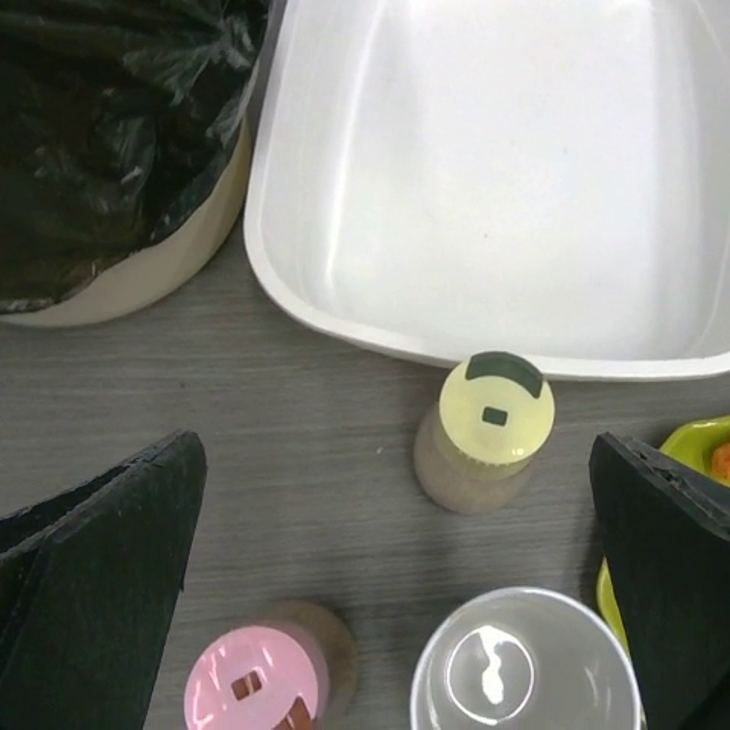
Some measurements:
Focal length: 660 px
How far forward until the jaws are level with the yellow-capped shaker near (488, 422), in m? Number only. 0.068
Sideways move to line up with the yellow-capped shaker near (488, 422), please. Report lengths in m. right by 0.031
